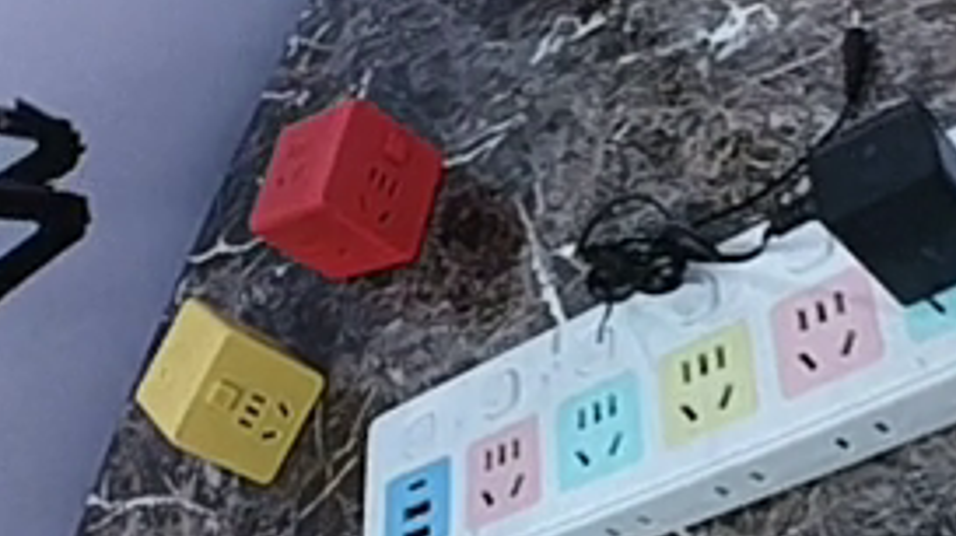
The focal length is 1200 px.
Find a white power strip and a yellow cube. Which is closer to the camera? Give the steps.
White power strip: pixel (660, 415), depth: about 36.7 cm
Yellow cube: pixel (222, 390), depth: about 51.2 cm
Depths: 36.7 < 51.2
Closer: white power strip
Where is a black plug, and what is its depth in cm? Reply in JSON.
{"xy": [901, 197], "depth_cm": 28.7}
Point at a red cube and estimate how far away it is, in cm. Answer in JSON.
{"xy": [348, 194], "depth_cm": 51.4}
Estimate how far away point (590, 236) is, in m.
0.472
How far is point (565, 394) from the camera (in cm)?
39.7
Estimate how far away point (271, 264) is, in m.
0.634
